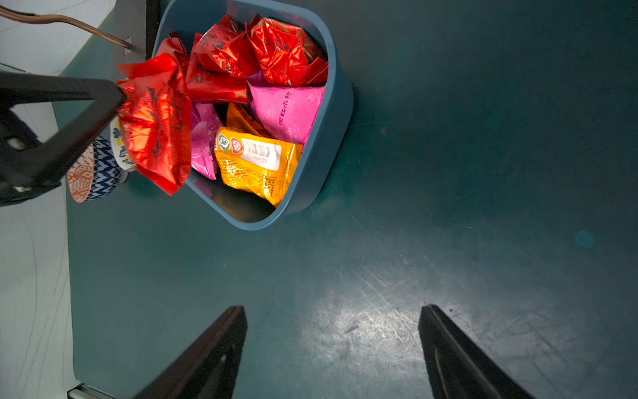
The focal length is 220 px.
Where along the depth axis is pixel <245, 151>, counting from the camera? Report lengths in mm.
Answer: 198mm from the camera.
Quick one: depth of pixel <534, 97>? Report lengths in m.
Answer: The camera is 0.16m from pixel <534, 97>.
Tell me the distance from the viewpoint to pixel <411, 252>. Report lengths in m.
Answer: Around 0.19m.
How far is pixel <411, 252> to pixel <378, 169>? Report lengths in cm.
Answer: Around 7cm, point to point.
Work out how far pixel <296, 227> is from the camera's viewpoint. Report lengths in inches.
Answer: Its depth is about 10in.
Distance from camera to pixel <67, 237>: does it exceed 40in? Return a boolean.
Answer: False
